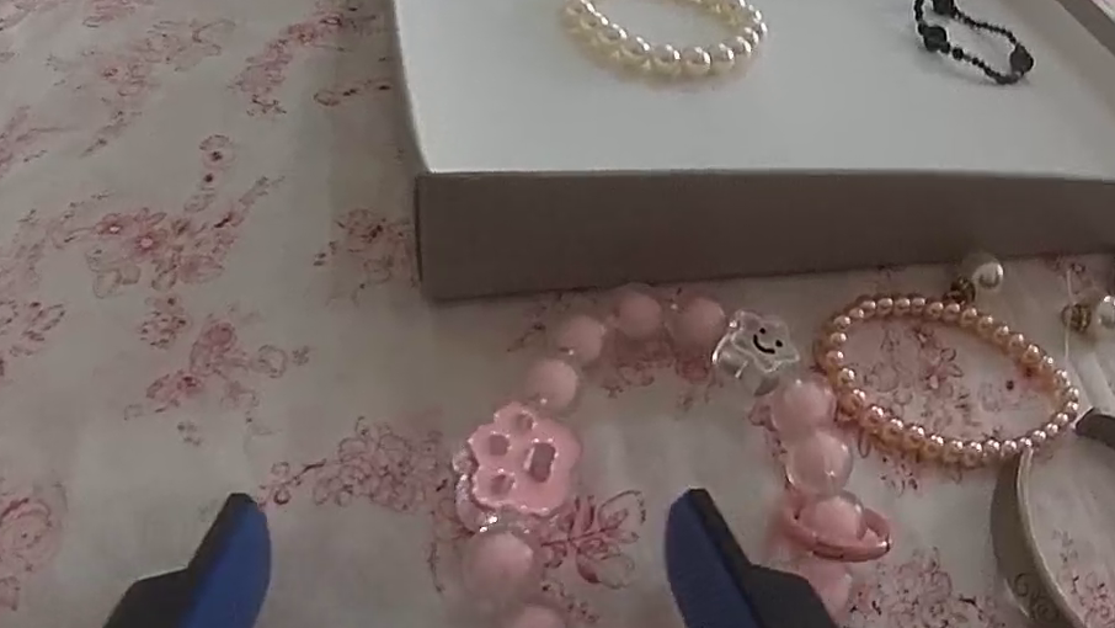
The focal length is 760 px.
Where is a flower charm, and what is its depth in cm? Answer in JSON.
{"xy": [518, 464], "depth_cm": 12.8}
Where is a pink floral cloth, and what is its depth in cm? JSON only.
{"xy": [39, 254], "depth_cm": 16.9}
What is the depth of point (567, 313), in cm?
16.1
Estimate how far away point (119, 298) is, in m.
0.160
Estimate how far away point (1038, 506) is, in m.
0.130
